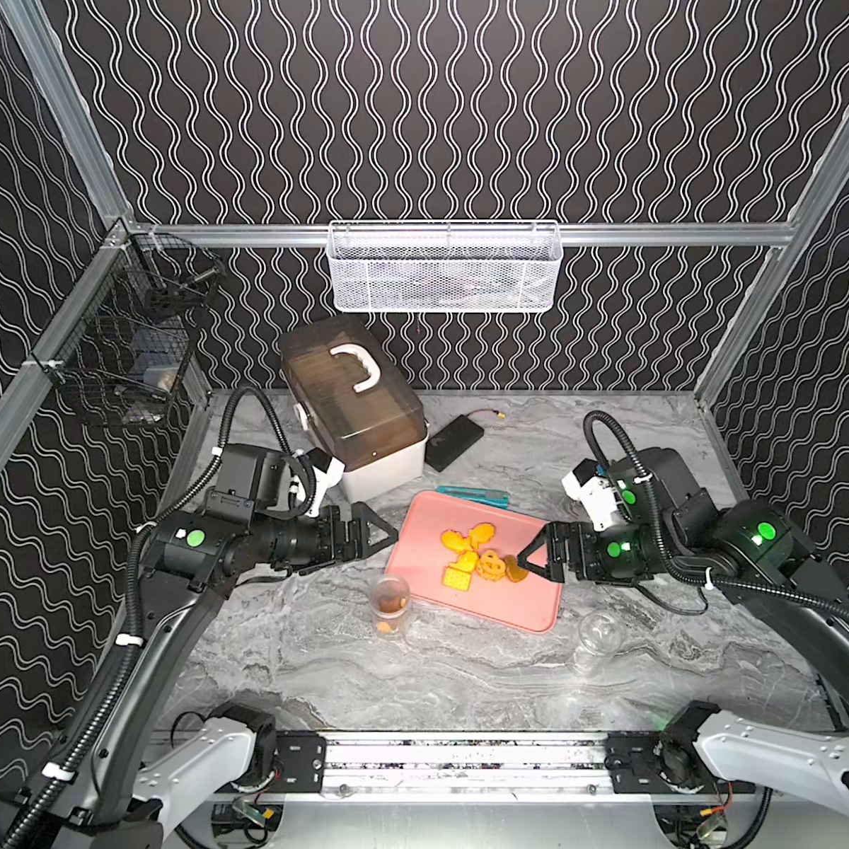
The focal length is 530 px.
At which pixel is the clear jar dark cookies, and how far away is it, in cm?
(390, 599), 85.1 cm
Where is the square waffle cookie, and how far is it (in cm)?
(451, 577), 92.7 cm
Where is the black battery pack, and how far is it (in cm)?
(458, 435), 112.2 cm
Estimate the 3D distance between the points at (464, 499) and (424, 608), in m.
0.24
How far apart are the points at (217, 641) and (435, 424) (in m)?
0.60
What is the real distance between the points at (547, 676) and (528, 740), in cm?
10.1
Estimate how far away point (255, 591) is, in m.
0.93
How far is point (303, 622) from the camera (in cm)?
89.4
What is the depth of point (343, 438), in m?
0.87
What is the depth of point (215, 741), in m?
0.59
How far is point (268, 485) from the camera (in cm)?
55.6
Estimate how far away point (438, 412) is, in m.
1.20
